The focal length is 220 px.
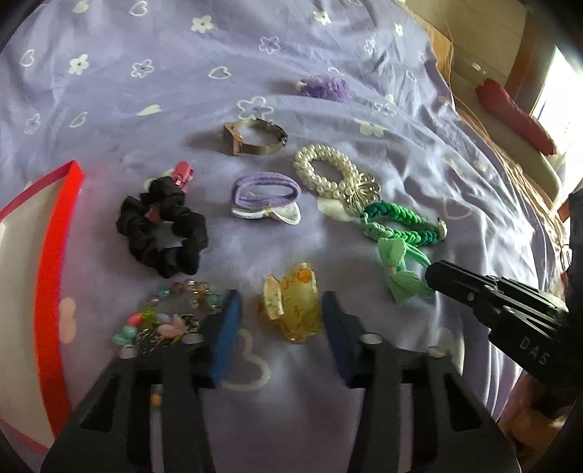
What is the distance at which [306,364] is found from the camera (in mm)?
111

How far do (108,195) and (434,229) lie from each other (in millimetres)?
297

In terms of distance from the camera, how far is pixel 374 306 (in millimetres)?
131

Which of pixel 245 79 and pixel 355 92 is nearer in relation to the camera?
pixel 245 79

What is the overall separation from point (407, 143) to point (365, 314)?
214mm

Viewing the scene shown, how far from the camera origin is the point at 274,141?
0.691ft

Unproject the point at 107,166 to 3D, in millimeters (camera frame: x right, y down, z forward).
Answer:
(-188, -79, 180)

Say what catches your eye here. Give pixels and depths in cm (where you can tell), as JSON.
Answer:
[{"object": "black scrunchie", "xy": [164, 233], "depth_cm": 14.9}, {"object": "metal cuff", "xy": [255, 138], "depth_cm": 21.0}, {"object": "pearl bracelet", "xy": [328, 171]}, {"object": "red box", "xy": [55, 273]}, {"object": "beaded bracelet", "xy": [164, 317]}, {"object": "pink clip", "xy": [180, 175], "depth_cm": 16.4}]

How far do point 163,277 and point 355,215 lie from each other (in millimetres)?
150

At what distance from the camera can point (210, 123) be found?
0.215 meters

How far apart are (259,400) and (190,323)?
58 millimetres

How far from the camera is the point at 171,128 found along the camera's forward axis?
20.7cm

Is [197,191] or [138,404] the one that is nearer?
[138,404]

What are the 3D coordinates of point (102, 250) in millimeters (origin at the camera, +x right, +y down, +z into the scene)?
(-142, 9, 137)

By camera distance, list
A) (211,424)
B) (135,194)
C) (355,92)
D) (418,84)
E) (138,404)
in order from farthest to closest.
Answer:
(418,84) > (355,92) > (135,194) > (211,424) > (138,404)

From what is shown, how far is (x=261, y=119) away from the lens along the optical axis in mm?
219

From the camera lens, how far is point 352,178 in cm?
18.6

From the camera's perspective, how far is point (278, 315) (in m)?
0.107
